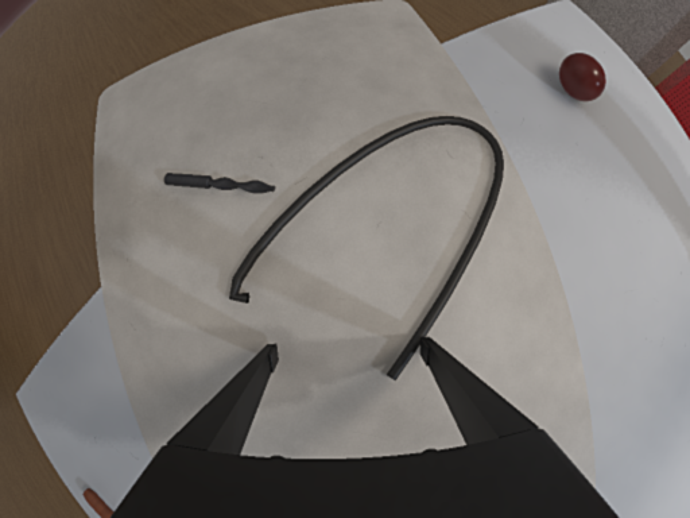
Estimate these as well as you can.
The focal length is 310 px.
(1) distance from point x=449, y=321 to the plug near x=97, y=503 in inches? Reply in plain English.
Solution: Roughly 10.6 inches.
(2) Would point x=616, y=286 be more than 3 inches from the camera in this shot? True or false?
Solution: true
(3) The plug near x=97, y=503 — depth in inches? Reply in plain English.
Solution: The depth is 4.8 inches.
(4) How far back from the lens is point x=249, y=221 in inches? Reply in plain English.
Solution: Around 6.5 inches.
(5) Guess how far the ball near x=582, y=77 is from the lens. In inches, please. Reply in plain English.
Solution: The depth is 6.4 inches.
(6) Tell me how far into the scene point x=399, y=424 sits, measured from the camera. In inches, please. Reply in plain English.
Solution: It's 5.9 inches away.
